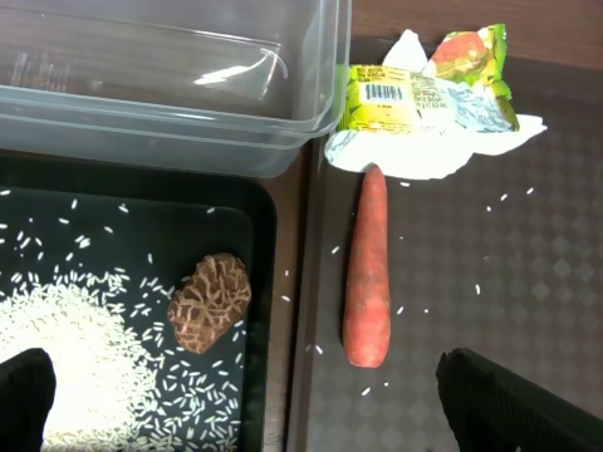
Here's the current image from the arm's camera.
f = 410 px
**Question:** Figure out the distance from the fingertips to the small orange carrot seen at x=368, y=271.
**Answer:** Close to 18 centimetres.

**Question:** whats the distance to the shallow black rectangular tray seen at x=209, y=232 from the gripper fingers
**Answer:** The gap is 19 centimetres.

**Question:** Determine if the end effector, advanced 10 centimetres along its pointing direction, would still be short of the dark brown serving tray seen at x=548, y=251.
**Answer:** Yes.

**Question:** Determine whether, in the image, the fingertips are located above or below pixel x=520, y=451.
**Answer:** The fingertips appear above pixel x=520, y=451 in the image.

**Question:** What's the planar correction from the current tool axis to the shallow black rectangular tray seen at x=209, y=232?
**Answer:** The alignment correction needed for the shallow black rectangular tray seen at x=209, y=232 in the gripper's frame is 3 centimetres to the left and 6 centimetres down.

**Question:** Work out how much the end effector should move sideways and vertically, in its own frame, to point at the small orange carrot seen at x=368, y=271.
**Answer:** To center the small orange carrot seen at x=368, y=271 on the tool axis, the gripper moves 8 centimetres to the right and 7 centimetres down.

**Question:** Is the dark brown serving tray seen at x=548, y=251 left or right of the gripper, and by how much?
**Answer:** 22 centimetres to the right to line up with the dark brown serving tray seen at x=548, y=251.

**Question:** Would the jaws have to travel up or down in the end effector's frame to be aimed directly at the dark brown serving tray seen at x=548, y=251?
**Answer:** For pointing at the dark brown serving tray seen at x=548, y=251, the required vertical shift in the tool frame is down.

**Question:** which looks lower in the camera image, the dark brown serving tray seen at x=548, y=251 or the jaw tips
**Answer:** The jaw tips are lower in the camera image.

